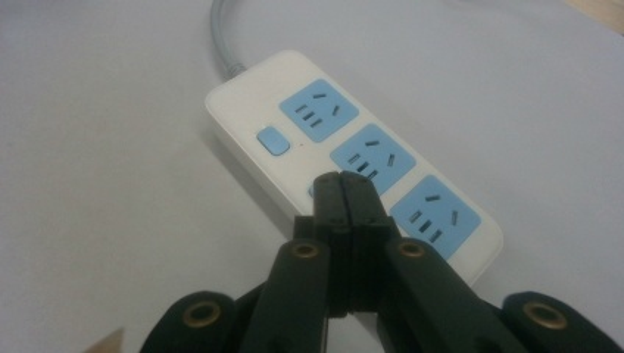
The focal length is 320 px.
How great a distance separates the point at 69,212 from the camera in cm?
17.6

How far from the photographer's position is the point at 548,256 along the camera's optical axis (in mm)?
181

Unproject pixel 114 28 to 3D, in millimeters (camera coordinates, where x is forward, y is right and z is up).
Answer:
(241, -150, 112)

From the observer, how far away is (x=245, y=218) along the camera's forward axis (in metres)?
0.180

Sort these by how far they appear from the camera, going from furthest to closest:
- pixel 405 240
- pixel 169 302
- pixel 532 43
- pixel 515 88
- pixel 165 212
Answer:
pixel 532 43
pixel 515 88
pixel 165 212
pixel 169 302
pixel 405 240

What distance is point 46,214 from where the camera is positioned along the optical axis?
17.4cm

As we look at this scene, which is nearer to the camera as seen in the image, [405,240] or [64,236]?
[405,240]

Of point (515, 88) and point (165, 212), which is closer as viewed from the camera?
point (165, 212)

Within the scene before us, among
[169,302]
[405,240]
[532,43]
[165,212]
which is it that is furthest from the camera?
[532,43]

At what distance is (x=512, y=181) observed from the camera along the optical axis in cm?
20.2

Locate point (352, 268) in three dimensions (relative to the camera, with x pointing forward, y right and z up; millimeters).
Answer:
(81, 10, -23)

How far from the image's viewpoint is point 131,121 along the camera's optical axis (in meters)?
0.204

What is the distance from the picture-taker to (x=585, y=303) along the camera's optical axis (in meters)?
0.171

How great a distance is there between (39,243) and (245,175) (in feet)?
0.369

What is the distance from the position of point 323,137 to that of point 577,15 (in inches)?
10.99

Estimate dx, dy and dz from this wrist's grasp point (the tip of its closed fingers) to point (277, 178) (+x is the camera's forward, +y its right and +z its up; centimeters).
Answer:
(4.8, -2.6, 0.5)

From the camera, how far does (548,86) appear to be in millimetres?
241

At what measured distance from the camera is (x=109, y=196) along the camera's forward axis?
7.12 inches

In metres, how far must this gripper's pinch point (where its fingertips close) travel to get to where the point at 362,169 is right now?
0.056

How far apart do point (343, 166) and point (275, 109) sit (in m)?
0.051

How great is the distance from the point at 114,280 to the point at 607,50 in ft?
1.278

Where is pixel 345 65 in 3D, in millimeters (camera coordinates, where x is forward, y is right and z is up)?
(239, 25, 83)

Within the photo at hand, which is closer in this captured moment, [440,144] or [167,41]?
[440,144]

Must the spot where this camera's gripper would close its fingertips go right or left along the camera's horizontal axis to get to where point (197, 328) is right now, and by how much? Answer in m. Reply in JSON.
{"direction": "left", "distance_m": 0.028}

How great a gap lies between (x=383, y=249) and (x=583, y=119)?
242 millimetres

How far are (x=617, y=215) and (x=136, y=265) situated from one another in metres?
0.282

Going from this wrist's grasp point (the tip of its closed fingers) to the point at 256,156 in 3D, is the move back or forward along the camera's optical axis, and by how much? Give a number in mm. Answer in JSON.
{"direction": "forward", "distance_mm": 53}
